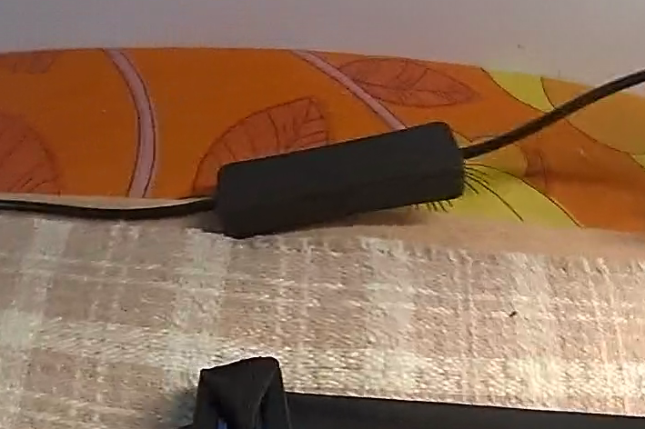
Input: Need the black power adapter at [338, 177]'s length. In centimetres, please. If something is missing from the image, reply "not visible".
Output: 8.5
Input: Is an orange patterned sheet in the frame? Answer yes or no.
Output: Yes.
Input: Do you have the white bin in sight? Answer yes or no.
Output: No.
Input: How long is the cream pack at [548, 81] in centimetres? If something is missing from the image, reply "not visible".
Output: not visible
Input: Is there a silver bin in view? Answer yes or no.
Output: No.
